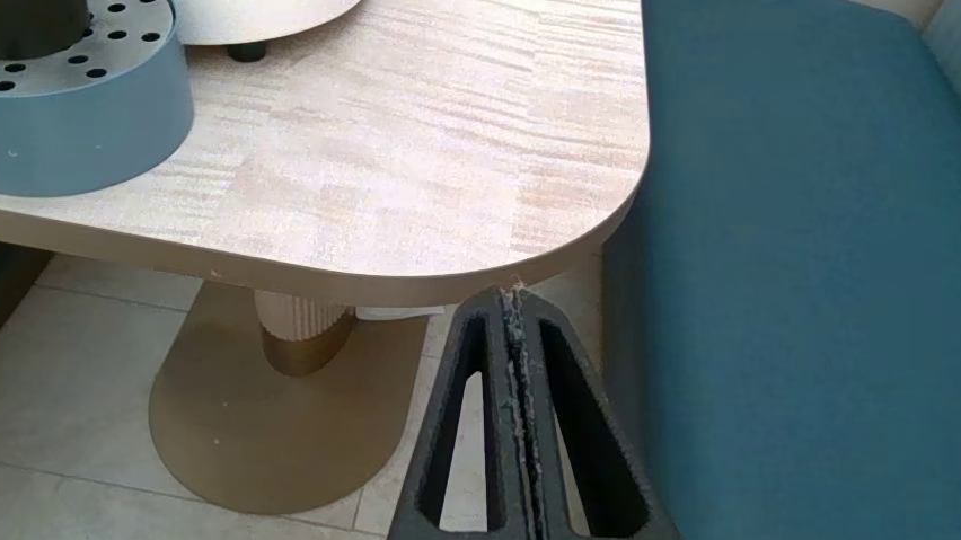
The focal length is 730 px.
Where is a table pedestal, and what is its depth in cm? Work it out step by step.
Location: (273, 440)
Edge pixels: (154, 384), (404, 426)
Span in the image = sqrt((404 - 154)**2 + (426 - 384)**2) = 254 px
Real span ~ 39.7 cm
Distance from the camera = focal length * real span / span in the image = 730 * 39.7 / 254 = 114.1 cm
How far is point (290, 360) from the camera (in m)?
1.161
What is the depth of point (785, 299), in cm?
73.6
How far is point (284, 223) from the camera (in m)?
0.315
